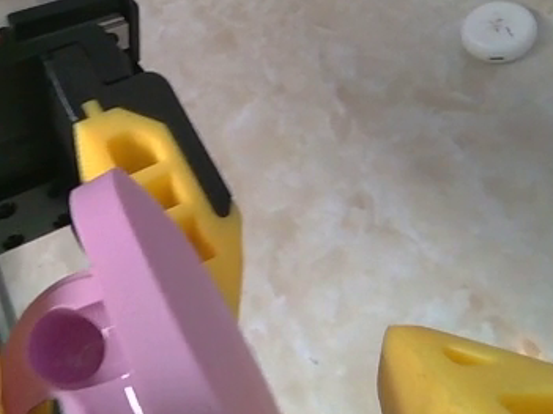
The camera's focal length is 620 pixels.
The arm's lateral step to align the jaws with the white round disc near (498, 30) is 8.7 in to the right.
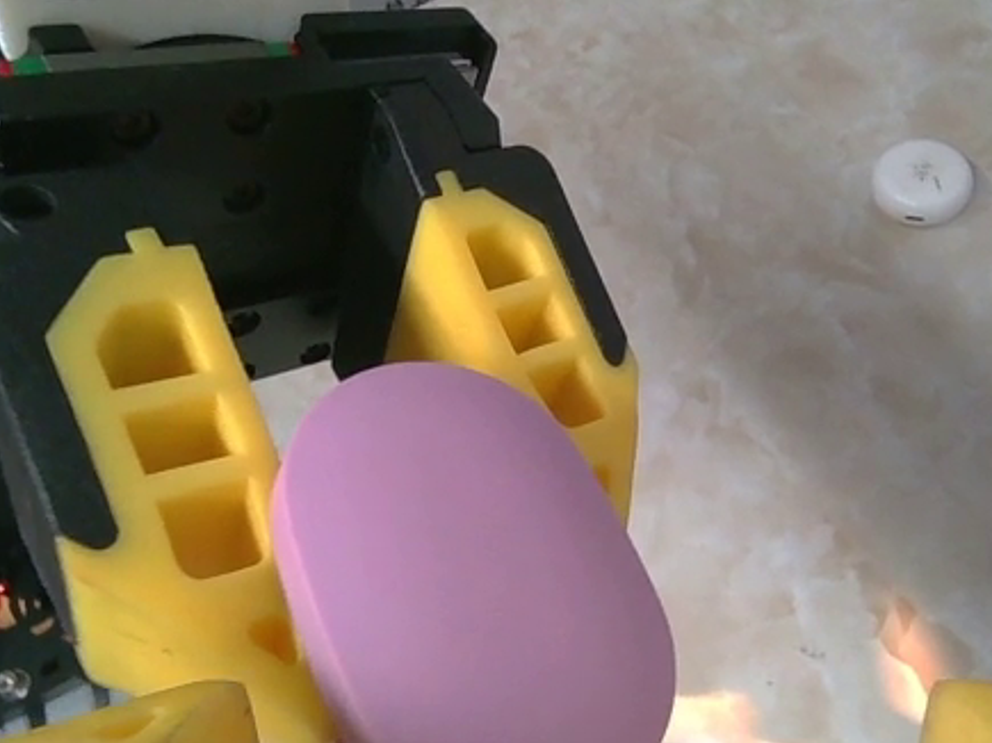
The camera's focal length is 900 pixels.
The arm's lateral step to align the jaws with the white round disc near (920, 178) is 6.7 in to the right.
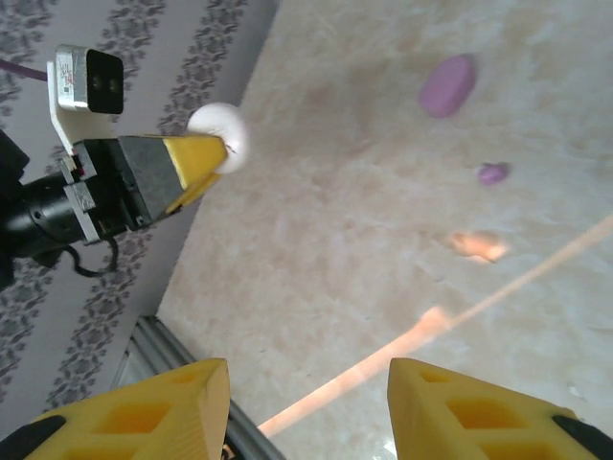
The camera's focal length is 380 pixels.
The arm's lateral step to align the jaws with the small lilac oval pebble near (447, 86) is 5.5 in to the right.
